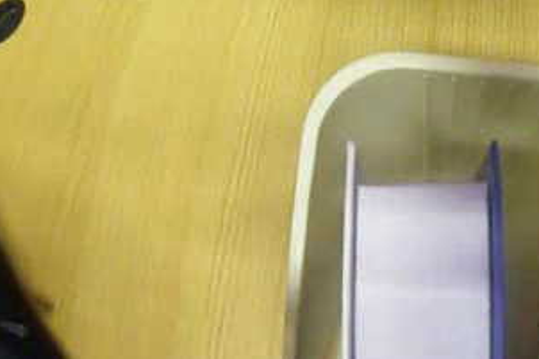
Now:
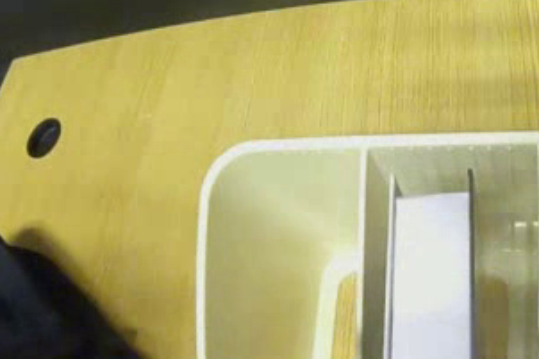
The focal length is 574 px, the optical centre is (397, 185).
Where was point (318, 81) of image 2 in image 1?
out of view
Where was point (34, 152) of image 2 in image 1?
out of view
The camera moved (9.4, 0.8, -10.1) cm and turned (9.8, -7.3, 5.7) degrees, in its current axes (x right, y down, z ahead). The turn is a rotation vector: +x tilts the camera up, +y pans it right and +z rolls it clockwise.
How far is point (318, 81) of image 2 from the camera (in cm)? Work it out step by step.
Match in image 1: out of view, so can't triangulate
Depth ≈ 52.4 cm
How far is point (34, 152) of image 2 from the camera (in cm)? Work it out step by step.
Match in image 1: out of view, so can't triangulate
Depth ≈ 57.1 cm
